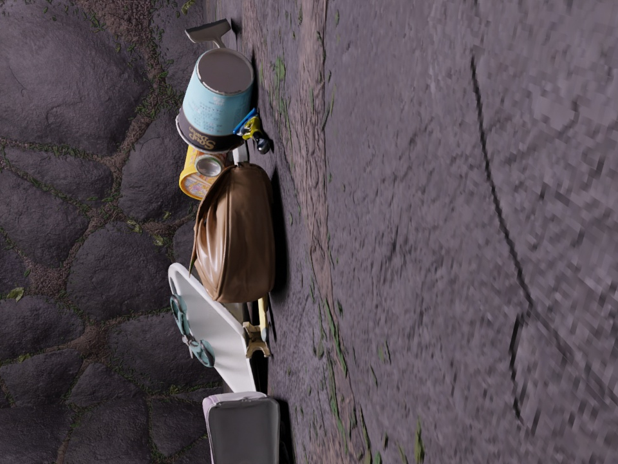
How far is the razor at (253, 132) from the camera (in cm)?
70.8
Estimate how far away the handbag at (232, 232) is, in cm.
69.9
